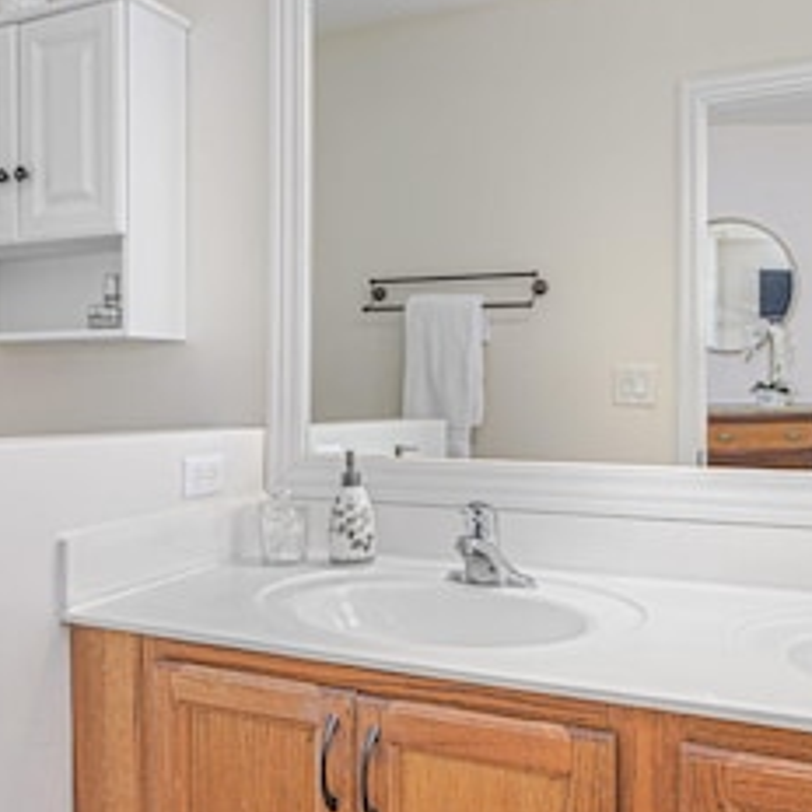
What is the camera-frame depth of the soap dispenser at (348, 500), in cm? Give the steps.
Opposite edges: (352, 450), (351, 564)
Physical span parallel to the image plane ≈ 21.2 cm
Span in pixels = √((352 − 351)² + (564 − 450)²) = 114 px
Focal length ≈ 960 px
Depth = focal length × physical span / span in pixels = 960 × 21.2 / 114 = 178.5 cm
